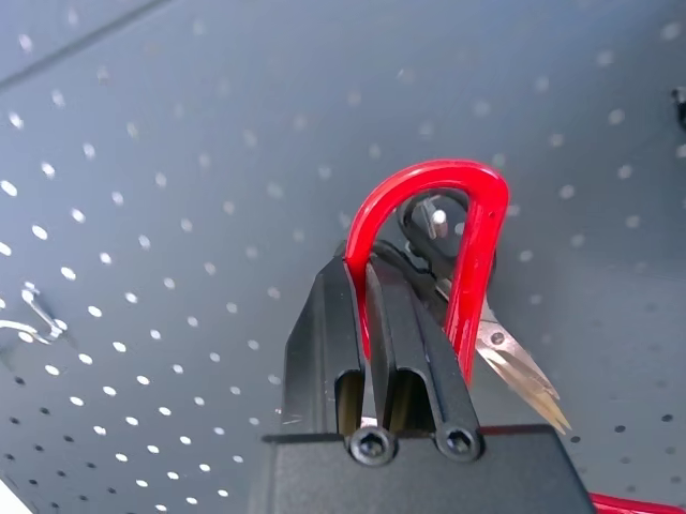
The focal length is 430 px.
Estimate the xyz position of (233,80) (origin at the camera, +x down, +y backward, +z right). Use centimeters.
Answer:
(-9.7, -22.3, -5.7)

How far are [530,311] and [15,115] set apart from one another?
329mm

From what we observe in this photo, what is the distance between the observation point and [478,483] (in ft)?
0.197

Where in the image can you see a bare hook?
(54,326)

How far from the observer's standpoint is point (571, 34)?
199 mm

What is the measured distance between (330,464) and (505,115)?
0.207m

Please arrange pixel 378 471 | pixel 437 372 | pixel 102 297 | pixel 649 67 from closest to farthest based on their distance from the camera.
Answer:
pixel 378 471
pixel 437 372
pixel 649 67
pixel 102 297

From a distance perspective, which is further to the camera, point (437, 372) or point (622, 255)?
point (622, 255)

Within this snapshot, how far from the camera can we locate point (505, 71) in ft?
0.682

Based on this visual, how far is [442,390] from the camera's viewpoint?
0.269ft

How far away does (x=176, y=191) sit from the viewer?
0.250 meters

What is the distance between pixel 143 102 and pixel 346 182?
0.122 m

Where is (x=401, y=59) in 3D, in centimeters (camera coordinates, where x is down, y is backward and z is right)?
(-10.3, -21.1, 3.2)

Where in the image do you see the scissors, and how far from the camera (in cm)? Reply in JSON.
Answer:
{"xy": [434, 171], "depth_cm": 12.3}

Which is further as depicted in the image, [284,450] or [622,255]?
[622,255]

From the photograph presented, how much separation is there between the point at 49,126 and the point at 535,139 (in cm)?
27.5

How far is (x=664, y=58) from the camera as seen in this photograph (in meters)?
0.199

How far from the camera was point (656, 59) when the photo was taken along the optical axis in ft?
0.653

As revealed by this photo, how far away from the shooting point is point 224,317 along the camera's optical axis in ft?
0.923
